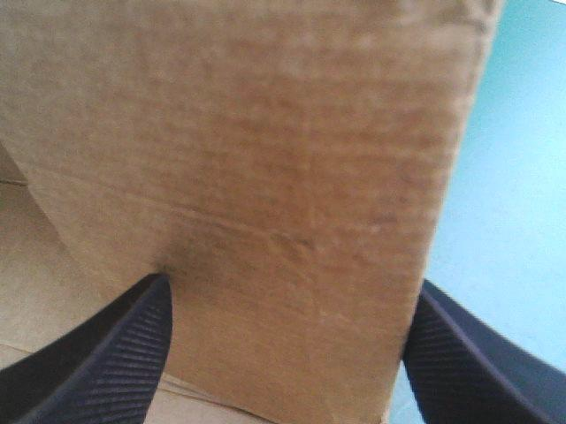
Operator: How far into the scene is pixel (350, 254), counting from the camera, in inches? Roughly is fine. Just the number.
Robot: 4
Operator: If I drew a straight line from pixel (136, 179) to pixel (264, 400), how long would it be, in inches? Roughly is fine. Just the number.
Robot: 4
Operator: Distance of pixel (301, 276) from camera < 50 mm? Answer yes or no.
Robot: No.
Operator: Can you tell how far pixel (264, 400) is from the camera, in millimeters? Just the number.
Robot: 172
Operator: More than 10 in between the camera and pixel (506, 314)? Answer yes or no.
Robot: No.
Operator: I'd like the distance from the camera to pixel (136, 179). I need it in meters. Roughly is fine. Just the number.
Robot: 0.10
